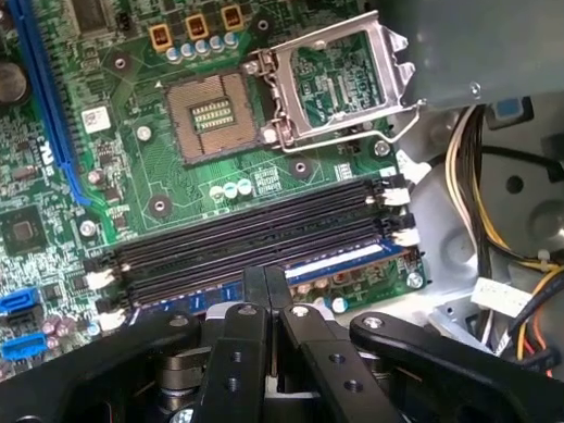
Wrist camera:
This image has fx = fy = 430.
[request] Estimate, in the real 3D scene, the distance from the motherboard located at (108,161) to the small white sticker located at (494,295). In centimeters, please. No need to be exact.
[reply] 20
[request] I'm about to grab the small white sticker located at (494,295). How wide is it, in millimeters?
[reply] 13
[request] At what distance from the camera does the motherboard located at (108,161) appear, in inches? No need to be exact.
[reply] 9
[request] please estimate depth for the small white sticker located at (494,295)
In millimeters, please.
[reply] 202
